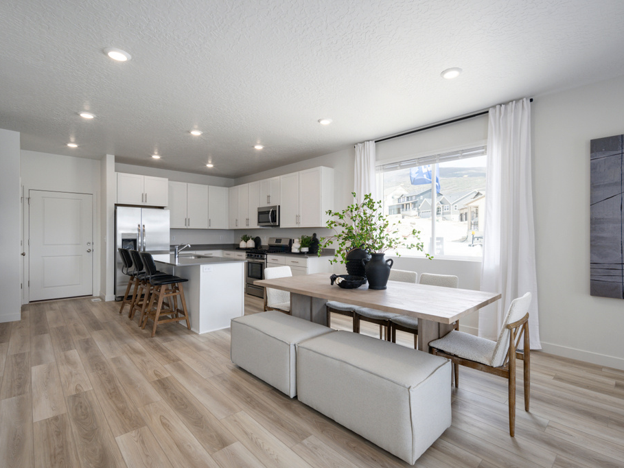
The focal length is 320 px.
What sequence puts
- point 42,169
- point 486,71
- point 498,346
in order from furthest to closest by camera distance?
1. point 42,169
2. point 486,71
3. point 498,346

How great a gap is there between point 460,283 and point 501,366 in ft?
6.82

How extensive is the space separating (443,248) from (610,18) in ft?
8.55

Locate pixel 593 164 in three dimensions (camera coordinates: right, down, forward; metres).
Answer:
(2.57, -0.63, 2.77)

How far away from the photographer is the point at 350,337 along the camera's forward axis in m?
2.22

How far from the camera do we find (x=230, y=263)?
4.12 metres

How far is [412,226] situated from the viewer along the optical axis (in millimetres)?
4354

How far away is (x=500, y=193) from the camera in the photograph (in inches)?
132

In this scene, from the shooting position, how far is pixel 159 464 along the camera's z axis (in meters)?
1.67

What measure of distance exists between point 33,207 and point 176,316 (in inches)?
137

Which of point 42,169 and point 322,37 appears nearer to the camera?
point 322,37

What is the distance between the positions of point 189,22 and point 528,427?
334cm

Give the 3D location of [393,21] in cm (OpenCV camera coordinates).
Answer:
(53, -137, 203)

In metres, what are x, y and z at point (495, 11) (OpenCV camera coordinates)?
(1.13, -1.37, 1.90)

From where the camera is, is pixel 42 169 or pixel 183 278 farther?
pixel 42 169

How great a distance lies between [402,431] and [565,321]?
243cm

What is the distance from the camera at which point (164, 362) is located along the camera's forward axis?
117 inches

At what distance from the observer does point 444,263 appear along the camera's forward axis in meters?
3.90

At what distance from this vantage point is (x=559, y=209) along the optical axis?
9.83ft

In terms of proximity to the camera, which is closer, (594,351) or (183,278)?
(594,351)

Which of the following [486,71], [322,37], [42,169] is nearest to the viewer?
[322,37]

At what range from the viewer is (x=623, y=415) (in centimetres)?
199

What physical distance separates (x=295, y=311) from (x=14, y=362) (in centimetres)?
259
